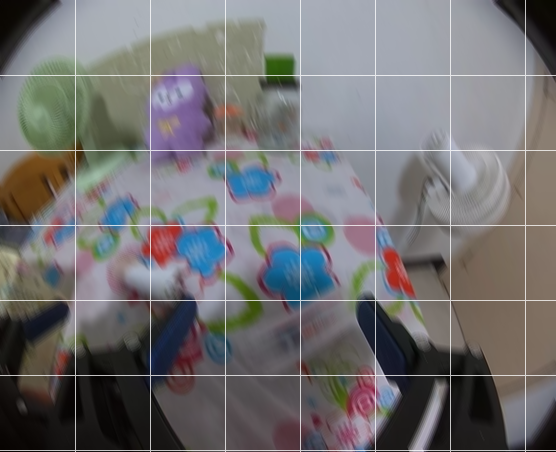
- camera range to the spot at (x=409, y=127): 0.466 metres
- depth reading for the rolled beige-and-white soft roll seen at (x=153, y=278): 0.177 metres
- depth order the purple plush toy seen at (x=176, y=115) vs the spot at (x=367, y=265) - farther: the purple plush toy seen at (x=176, y=115)
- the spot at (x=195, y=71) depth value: 0.328 metres
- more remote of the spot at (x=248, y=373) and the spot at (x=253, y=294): the spot at (x=253, y=294)
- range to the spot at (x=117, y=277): 0.189 metres
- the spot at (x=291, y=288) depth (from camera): 0.199 metres
